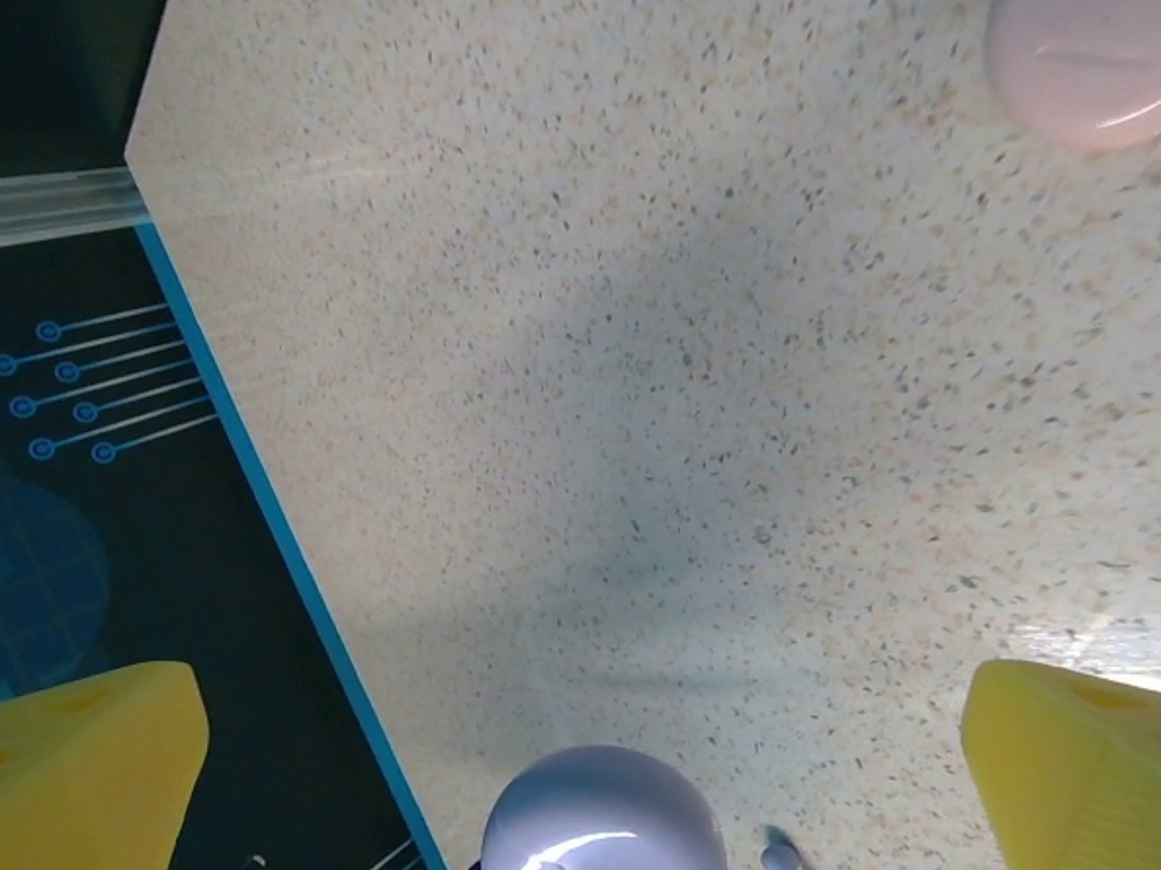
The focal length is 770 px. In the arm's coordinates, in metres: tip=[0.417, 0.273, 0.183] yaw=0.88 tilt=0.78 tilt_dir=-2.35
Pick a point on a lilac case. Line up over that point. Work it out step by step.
Lilac case: at (601, 822)
Going straight down, the gripper lands at: (1025, 363)
Error right in the image ≈ -0.018 m
Error up in the image ≈ -0.057 m
Image right, in the arm's axes = (cos(yaw), sin(yaw)) = (cos(0.88), sin(0.88)) = (0.637, 0.771)
Image up, in the arm's axes = (-sin(yaw), cos(yaw)) = (-0.771, 0.637)
Move = error right · image right + error up · image up = -0.018 · (0.637, 0.771) + (-0.057) · (-0.771, 0.637) = (0.032, -0.050) m
Target = tip + move = (0.417, 0.273) + (0.032, -0.050) = (0.449, 0.223) m
Length of the move = √(0.032² + (-0.050)²) = 0.059 m
Already lined up (within 0.02 m)? 0.059 ≥ 0.02, so no
